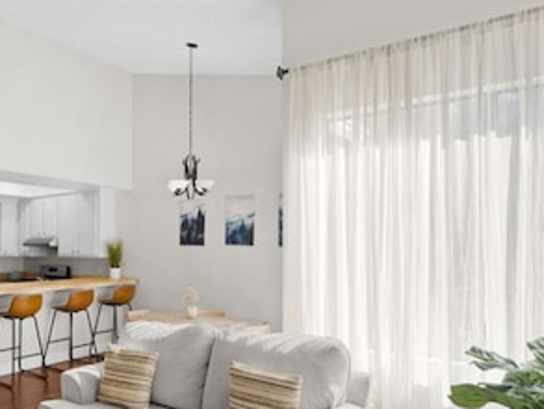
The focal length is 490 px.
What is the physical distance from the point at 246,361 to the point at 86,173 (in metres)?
4.08

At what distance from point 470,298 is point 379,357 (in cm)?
64

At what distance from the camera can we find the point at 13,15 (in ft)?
15.7

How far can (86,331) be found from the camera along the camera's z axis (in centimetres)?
613

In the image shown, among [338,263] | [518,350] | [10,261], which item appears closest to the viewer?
[518,350]

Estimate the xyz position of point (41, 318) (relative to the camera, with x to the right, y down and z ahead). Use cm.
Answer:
(-282, 140, 551)

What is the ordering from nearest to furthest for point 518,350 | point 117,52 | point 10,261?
point 518,350, point 117,52, point 10,261

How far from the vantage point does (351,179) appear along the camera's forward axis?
137 inches

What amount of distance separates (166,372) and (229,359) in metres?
0.47

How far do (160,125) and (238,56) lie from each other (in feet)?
5.36

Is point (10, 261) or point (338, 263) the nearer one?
point (338, 263)

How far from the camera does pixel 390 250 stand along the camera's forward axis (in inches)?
130

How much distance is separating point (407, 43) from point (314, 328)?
1.91 meters

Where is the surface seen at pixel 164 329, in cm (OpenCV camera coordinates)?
(-77, 89, 336)

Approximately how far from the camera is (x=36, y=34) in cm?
537

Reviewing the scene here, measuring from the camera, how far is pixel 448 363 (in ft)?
10.1

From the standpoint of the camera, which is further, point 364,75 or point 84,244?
point 84,244

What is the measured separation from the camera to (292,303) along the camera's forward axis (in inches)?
143

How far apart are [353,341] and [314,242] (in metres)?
0.71

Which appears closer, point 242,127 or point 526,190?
point 526,190

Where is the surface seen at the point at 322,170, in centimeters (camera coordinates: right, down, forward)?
(30, -22, 359)

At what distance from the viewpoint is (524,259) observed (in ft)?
9.74

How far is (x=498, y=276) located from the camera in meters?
3.03
